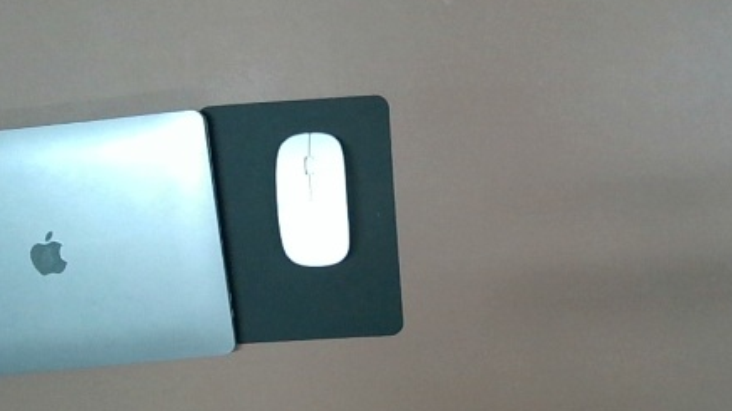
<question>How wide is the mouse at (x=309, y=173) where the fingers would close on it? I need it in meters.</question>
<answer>0.059m</answer>
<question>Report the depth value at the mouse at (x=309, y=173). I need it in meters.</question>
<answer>0.549m</answer>
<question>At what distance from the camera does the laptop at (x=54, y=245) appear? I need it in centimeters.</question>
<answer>55.5cm</answer>
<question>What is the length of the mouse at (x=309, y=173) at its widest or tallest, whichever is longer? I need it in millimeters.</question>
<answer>115mm</answer>
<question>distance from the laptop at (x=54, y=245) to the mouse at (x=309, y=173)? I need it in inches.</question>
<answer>9.0in</answer>
